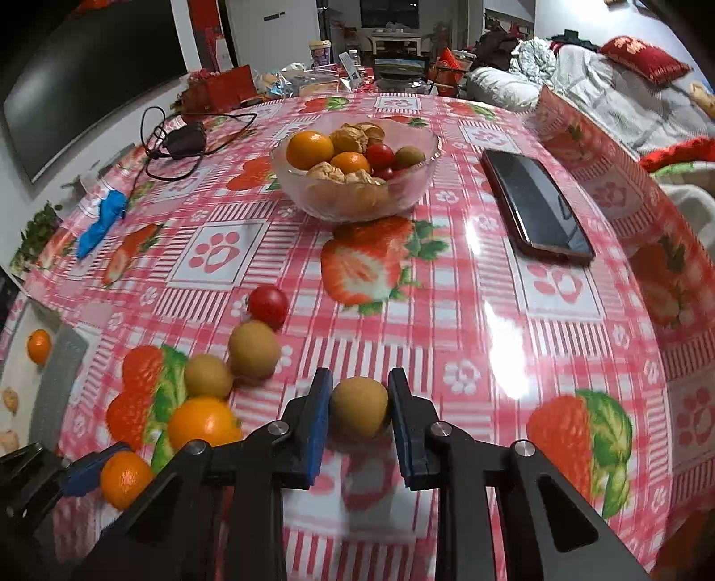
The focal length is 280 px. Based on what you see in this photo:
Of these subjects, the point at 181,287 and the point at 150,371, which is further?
the point at 181,287

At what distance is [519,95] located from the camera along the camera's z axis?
95.0cm

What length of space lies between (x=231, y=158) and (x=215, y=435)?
32.1 centimetres

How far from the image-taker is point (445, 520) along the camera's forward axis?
4.6 centimetres

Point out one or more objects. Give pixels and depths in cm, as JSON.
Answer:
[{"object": "dark phone", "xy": [534, 210], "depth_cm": 18.1}, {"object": "brown kiwi", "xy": [359, 407], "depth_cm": 10.1}]

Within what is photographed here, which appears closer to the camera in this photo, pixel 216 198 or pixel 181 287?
pixel 181 287

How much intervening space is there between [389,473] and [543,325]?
118mm

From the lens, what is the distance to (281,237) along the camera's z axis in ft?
0.615

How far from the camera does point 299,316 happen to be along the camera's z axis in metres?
0.150

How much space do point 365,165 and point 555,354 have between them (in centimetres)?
17.6

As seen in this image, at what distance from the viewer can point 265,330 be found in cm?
12.3

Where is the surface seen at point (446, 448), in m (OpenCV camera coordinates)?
(0.025, 0.041, 0.069)

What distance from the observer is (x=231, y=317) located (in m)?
0.153

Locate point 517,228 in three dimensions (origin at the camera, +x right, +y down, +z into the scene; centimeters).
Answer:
(11.3, -5.5, 17.0)

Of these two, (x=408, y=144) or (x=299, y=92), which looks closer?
(x=408, y=144)

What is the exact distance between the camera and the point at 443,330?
0.140m

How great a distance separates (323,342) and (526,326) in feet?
0.376

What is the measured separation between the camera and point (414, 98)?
37.5 cm
